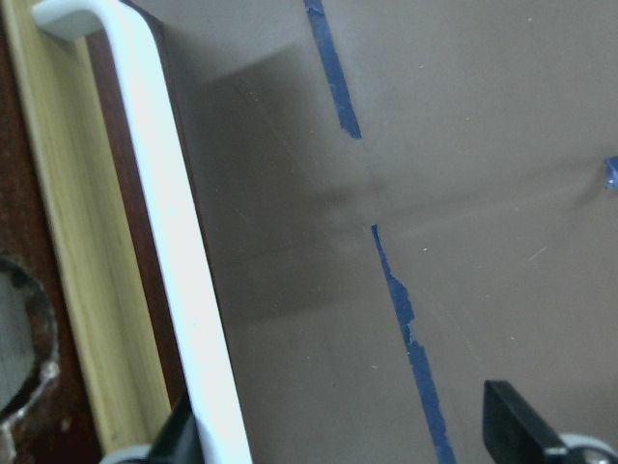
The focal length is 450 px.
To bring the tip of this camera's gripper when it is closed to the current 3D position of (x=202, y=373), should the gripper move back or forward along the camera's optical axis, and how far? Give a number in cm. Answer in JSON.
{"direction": "back", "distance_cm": 3.5}

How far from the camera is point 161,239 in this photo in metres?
0.130

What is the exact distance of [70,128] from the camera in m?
0.155

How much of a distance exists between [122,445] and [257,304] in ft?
0.519

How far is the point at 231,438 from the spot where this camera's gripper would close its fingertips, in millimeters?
48

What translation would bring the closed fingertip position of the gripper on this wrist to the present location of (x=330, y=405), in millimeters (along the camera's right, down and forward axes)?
(1, 51, 122)

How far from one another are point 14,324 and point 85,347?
0.023 metres

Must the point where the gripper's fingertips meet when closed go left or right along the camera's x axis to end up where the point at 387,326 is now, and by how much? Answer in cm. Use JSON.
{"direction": "right", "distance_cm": 3.4}

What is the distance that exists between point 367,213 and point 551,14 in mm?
142

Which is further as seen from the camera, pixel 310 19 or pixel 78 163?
pixel 310 19

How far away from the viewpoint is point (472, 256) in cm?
25.2

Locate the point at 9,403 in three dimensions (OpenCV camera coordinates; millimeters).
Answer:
(-89, 50, 131)

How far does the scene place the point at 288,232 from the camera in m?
0.284

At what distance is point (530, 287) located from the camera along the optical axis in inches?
9.60

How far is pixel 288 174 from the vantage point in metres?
0.282

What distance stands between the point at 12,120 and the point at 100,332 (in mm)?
72

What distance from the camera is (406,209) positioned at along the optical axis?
0.858 feet

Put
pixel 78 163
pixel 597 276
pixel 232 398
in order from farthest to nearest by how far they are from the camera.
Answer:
pixel 597 276 > pixel 78 163 > pixel 232 398

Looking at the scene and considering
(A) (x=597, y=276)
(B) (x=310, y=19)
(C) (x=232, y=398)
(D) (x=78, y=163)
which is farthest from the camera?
(B) (x=310, y=19)

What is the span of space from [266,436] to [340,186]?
0.561 feet

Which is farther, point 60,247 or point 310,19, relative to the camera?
point 310,19

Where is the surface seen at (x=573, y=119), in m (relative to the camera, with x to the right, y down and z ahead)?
(0.137, -0.059, 0.233)

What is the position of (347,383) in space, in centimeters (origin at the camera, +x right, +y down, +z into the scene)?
(2.2, 9.3, 27.8)

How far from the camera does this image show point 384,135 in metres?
0.263

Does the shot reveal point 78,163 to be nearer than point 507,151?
Yes

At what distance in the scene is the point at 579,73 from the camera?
0.758 feet

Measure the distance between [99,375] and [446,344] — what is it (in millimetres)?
188
